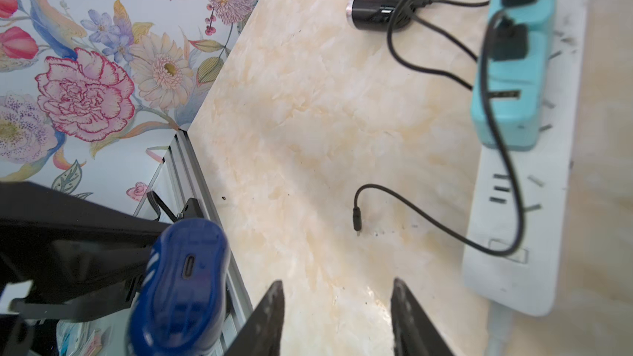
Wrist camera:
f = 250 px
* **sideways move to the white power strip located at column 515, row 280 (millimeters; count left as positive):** -89
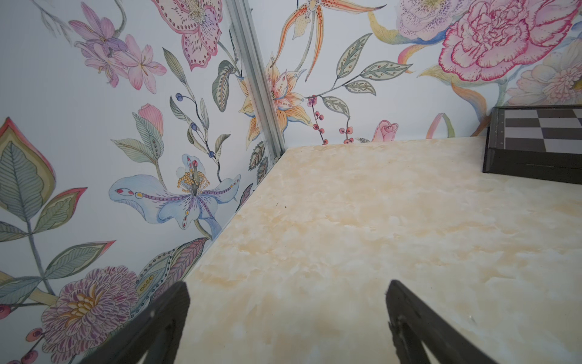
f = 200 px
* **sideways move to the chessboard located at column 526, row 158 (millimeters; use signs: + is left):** -309
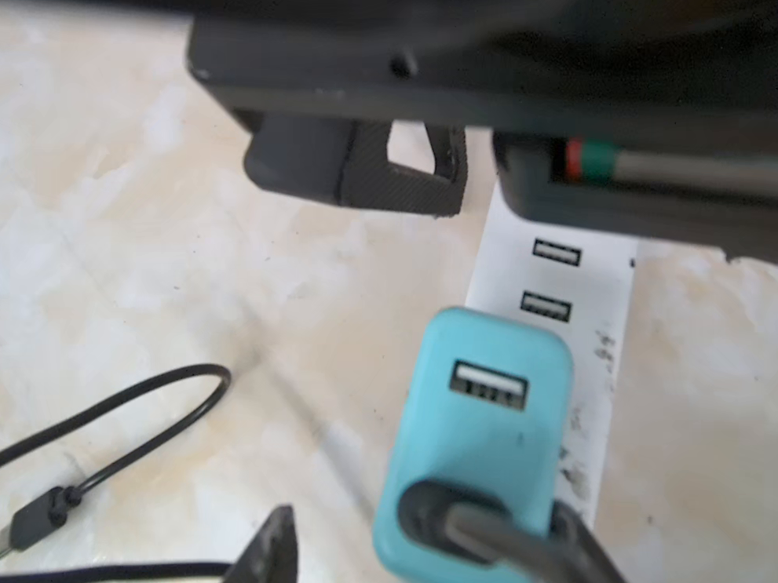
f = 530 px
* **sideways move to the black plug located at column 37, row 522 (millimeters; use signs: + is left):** 108
